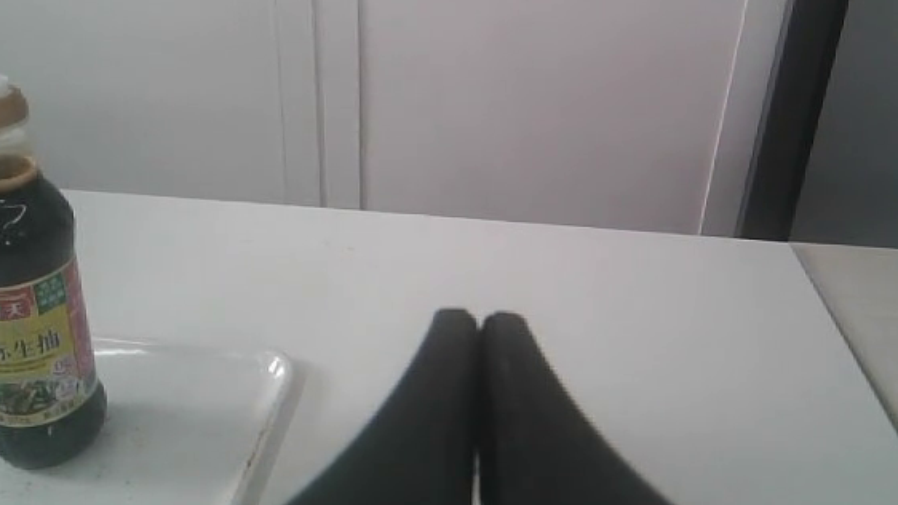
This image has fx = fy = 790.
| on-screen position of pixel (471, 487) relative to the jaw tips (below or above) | below |
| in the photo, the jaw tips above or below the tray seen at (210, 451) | above |
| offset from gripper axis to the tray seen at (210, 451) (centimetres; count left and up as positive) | (+16.5, -27.3) |
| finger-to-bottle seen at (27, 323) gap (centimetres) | 40.4 |
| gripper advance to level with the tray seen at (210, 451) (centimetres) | 30.4 |
